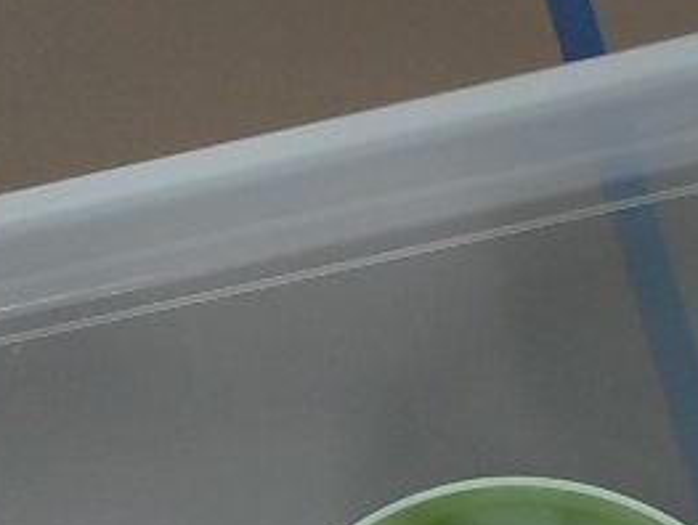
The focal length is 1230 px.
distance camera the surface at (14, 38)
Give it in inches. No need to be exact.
12 in.
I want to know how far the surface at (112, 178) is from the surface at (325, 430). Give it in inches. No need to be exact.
Somewhere around 4 in.
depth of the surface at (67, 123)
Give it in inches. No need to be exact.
I'd say 12 in.
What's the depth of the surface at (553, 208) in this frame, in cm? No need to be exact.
It's about 28 cm away.
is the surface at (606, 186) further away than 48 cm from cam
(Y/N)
N.
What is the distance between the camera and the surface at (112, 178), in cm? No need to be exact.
Roughly 19 cm from the viewpoint.
